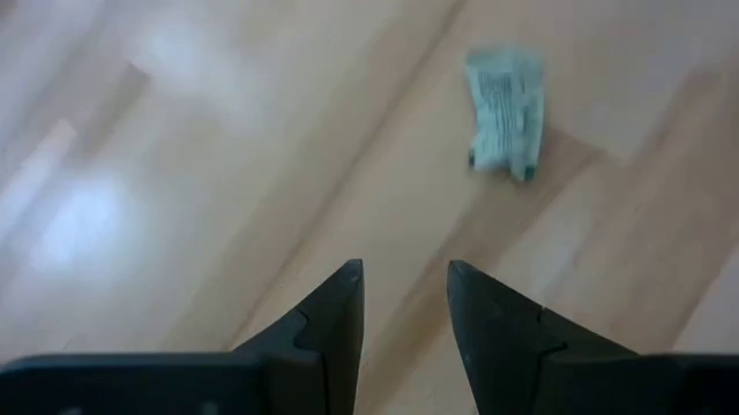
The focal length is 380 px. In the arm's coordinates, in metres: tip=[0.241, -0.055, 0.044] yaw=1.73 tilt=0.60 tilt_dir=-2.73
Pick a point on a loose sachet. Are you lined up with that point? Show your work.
Loose sachet: at (506, 112)
Going straight down, the gripper lands at: (417, 283)
Gap right in the picture ~ 0.041 m
Gap up in the picture ~ 0.070 m
Picture right, in the arm's axes = (cos(yaw), sin(yaw)) = (cos(1.73), sin(1.73)) = (-0.159, 0.987)
Picture up, in the arm's axes = (-sin(yaw), cos(yaw)) = (-0.987, -0.159)
Move = gap right * picture right + gap up * picture up = 0.041 * (-0.159, 0.987) + 0.070 * (-0.987, -0.159) = (-0.076, 0.029) m
New position = tip + move = (0.241, -0.055) + (-0.076, 0.029) = (0.165, -0.026) m
Distance to move = sqrt((-0.076)**2 + 0.029**2) = 0.081 m
Lined up (within 0.02 m)? 0.081 >= 0.02, so no
